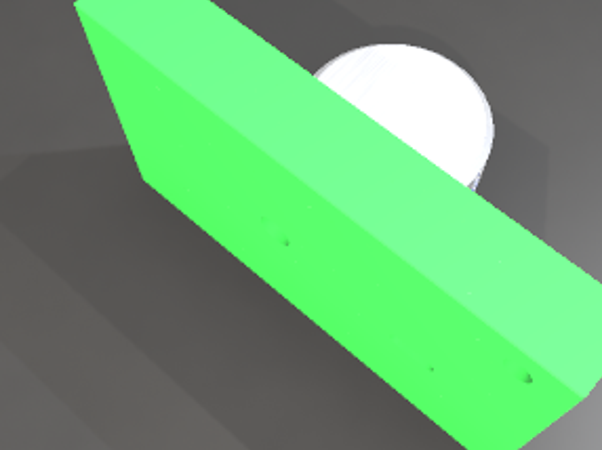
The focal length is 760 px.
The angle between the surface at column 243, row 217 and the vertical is 0 degrees.
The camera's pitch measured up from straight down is 28 degrees.
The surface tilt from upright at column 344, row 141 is 90 degrees.
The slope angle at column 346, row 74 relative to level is 0 degrees.
